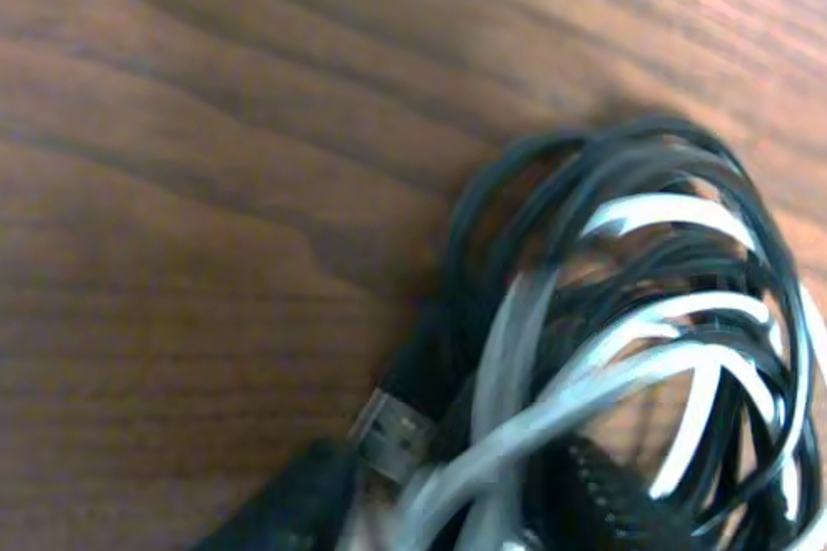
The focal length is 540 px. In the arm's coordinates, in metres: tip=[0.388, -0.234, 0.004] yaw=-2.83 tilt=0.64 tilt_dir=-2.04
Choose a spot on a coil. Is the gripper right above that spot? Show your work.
Coil: at (667, 311)
Spot straight below the gripper: (448, 467)
Gap right in the picture ≈ 0.039 m
Gap up in the picture ≈ 0.027 m
Picture right, in the arm's axes = (cos(yaw), sin(yaw)) = (cos(-2.83), sin(-2.83)) = (-0.952, -0.307)
Picture up, in the arm's axes = (-sin(yaw), cos(yaw)) = (0.307, -0.952)
Move = gap right × picture right + gap up × picture up = 0.039 × (-0.952, -0.307) + 0.027 × (0.307, -0.952) = (-0.029, -0.038) m
New position = tip + move = (0.388, -0.234) + (-0.029, -0.038) = (0.359, -0.272) m
Distance to move = √((-0.029)² + (-0.038)²) = 0.048 m
Lined up (within 0.02 m)? 0.048 ≥ 0.02, so no
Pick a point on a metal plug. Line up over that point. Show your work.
Metal plug: at (391, 429)
Spot straight below the gripper: (448, 467)
Gap right in the picture ≈ -0.008 m
Gap up in the picture ≈ 0.006 m
Picture right, in the arm's axes = (cos(yaw), sin(yaw)) = (cos(-2.83), sin(-2.83)) = (-0.952, -0.307)
Picture up, in the arm's axes = (-sin(yaw), cos(yaw)) = (0.307, -0.952)
Move = gap right × picture right + gap up × picture up = -0.008 × (-0.952, -0.307) + 0.006 × (0.307, -0.952) = (0.009, -0.003) m
New position = tip + move = (0.388, -0.234) + (0.009, -0.003) = (0.397, -0.237) m
Distance to move = √(0.009² + (-0.003)²) = 0.009 m
Lined up before the move (within 0.02 m)? 0.009 < 0.02, so yes
